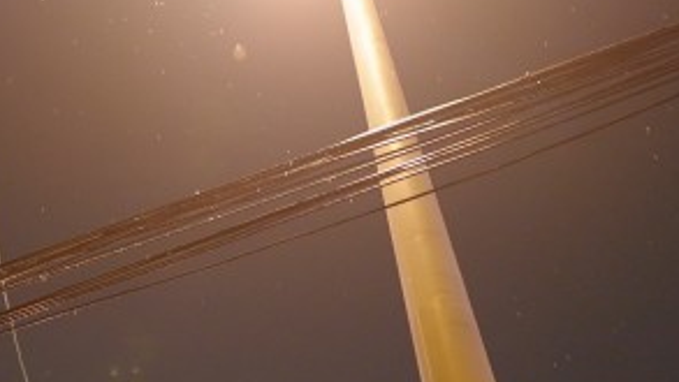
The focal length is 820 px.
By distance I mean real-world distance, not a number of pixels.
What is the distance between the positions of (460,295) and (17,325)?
6.50 feet

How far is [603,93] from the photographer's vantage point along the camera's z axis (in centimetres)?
382

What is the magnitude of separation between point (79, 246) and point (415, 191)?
5.04 feet

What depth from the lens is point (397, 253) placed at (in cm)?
363

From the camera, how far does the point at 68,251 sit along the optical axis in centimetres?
355

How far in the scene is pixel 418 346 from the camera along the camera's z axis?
10.7 feet

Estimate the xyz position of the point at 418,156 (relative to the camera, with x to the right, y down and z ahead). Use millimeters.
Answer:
(331, -148, 3776)

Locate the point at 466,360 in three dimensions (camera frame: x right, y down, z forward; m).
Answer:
(0.45, 0.62, 3.10)

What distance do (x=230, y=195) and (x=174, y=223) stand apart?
280mm

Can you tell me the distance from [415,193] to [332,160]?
1.36 feet

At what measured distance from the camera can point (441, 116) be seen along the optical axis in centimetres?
350

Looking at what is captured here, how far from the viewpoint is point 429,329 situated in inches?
127

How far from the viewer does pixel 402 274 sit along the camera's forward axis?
11.6 feet

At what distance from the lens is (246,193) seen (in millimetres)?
3654

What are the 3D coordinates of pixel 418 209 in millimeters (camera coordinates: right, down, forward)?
(334, 87, 3762)

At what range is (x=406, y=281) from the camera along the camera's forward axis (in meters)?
3.50
